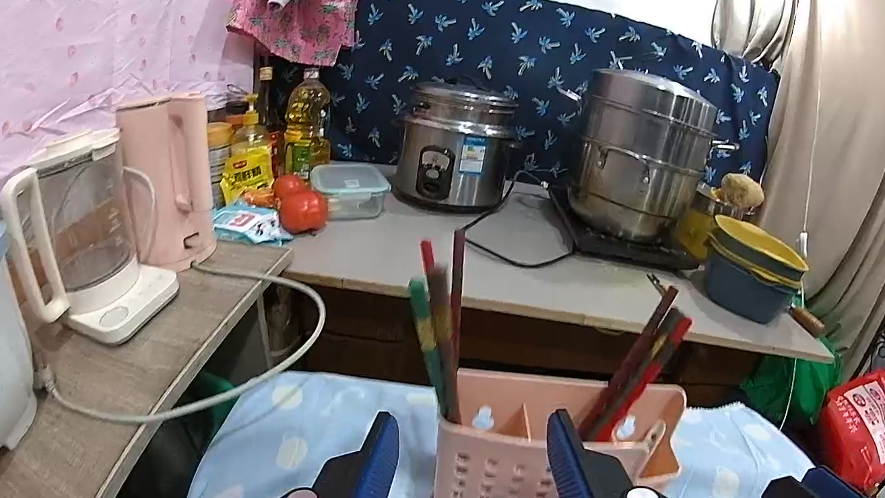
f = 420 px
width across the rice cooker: 23cm
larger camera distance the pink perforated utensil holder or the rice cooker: the rice cooker
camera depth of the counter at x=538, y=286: 65cm
